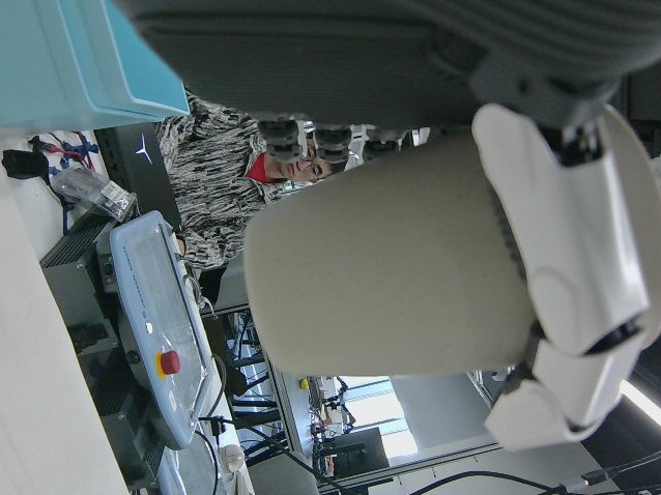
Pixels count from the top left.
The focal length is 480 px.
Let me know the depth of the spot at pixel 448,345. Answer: Estimated at 0.11 metres.
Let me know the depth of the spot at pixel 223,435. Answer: Estimated at 1.14 metres.
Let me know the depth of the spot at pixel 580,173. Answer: Estimated at 0.07 metres.
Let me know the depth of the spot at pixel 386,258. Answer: Estimated at 0.11 metres.
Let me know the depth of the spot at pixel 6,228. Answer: Estimated at 0.39 metres.
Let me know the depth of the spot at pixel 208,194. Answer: Estimated at 1.52 metres.
